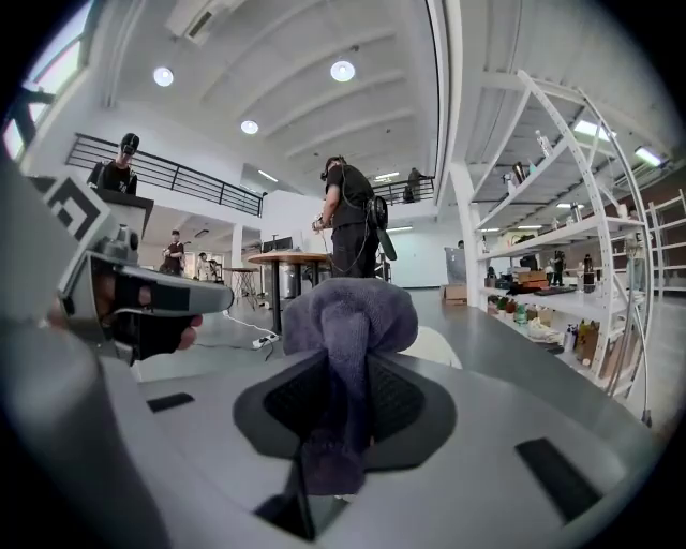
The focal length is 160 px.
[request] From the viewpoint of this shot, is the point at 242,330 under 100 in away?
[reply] yep
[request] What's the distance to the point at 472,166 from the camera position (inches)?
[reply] approximately 89.6 in
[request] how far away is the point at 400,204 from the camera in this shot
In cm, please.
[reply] approximately 474.3 cm
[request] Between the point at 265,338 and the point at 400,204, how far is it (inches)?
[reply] approximately 197.6 in
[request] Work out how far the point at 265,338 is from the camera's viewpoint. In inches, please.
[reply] approximately 46.1 in
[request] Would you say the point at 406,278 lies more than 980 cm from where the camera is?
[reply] nope
